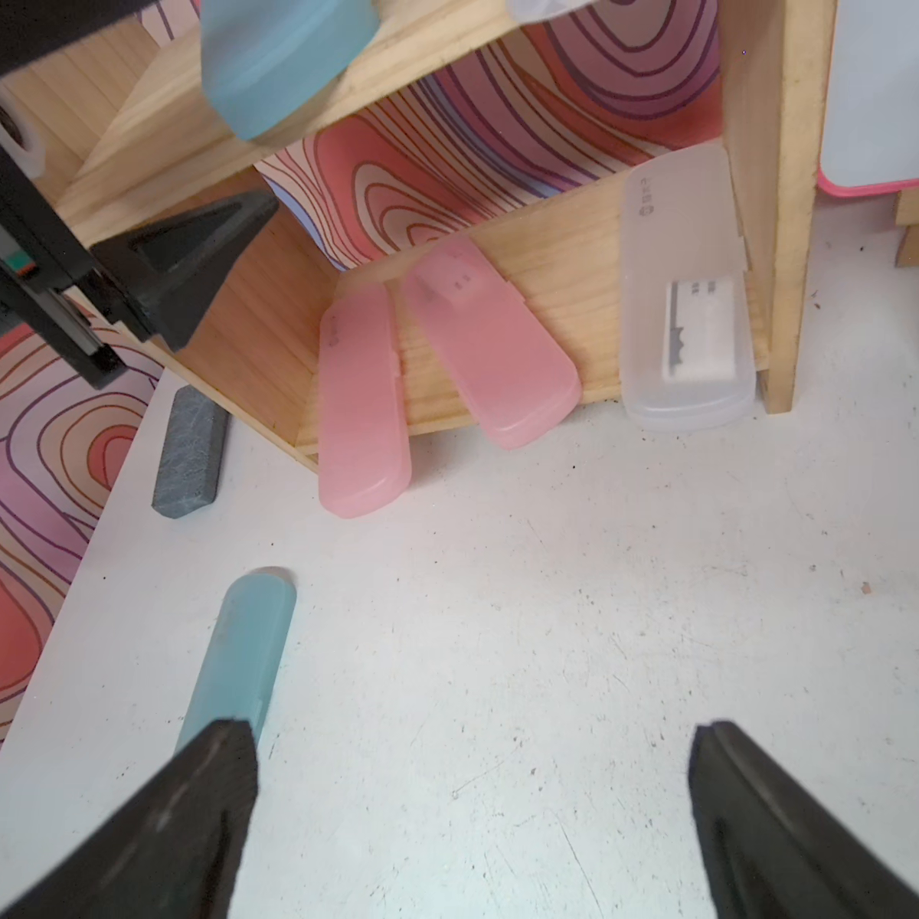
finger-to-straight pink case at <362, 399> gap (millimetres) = 356
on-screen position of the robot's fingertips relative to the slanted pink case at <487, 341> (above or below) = below
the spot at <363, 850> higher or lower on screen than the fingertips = lower
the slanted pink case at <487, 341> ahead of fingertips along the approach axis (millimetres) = 322
